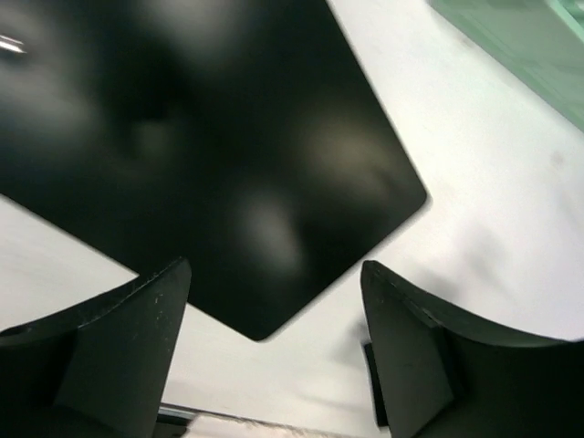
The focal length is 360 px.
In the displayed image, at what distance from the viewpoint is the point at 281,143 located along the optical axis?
0.251 meters

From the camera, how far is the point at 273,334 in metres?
0.348

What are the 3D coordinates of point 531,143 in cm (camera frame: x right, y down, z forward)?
(23.4, -7.8, 33.9)

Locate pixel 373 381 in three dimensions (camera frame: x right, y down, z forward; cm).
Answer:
(8.8, 16.2, 36.6)

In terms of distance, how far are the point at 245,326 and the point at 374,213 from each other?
15.5 centimetres

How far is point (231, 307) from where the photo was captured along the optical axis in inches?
12.22

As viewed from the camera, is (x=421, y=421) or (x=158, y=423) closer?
(x=421, y=421)

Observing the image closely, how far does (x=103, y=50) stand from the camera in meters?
0.189

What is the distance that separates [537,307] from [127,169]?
1.883ft

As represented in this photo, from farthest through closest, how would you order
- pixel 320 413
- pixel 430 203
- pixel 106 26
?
pixel 320 413 → pixel 430 203 → pixel 106 26

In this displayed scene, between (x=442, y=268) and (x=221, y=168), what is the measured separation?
27.4cm

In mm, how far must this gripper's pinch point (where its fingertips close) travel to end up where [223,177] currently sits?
117

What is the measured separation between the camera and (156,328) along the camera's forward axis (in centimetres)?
11.2

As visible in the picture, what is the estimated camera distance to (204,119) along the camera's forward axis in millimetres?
224

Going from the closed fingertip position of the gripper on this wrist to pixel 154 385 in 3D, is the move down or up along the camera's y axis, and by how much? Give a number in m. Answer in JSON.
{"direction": "down", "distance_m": 0.034}

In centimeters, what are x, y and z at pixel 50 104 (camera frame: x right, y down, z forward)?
(-13.0, -6.6, 19.3)

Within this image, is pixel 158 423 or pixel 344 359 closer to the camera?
pixel 158 423

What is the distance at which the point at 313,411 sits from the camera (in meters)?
0.451

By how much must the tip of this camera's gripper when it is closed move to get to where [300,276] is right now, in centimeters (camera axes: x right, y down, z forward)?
(1.7, 3.0, 17.1)

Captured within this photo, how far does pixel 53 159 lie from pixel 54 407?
0.607 ft

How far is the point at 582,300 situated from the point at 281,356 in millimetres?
514

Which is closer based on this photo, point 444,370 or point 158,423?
point 444,370

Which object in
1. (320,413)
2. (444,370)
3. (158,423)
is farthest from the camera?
(320,413)

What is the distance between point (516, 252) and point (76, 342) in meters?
0.476

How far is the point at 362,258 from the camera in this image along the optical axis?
336 millimetres

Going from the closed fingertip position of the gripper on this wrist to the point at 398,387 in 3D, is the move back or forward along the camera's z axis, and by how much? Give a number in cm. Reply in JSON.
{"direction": "back", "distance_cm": 4.8}

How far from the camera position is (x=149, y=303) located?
0.106m
